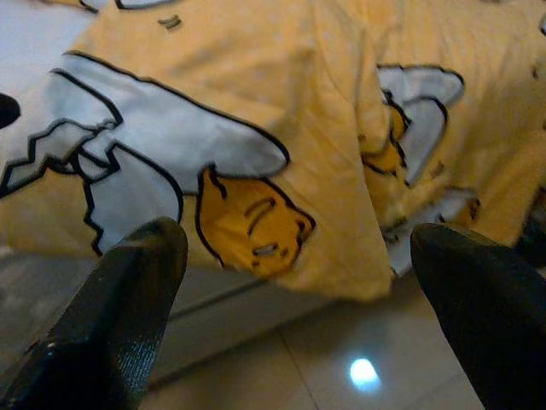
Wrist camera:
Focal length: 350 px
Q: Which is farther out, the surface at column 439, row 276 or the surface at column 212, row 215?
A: the surface at column 212, row 215
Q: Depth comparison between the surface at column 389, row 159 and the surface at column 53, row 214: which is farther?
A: the surface at column 389, row 159
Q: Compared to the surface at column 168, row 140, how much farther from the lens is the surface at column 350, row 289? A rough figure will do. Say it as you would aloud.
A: fourteen centimetres
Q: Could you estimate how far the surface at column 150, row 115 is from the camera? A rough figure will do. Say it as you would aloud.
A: thirty-two centimetres
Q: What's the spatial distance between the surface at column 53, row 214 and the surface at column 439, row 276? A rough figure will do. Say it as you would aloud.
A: thirty-two centimetres
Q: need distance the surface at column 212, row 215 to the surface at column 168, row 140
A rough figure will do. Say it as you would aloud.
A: ten centimetres
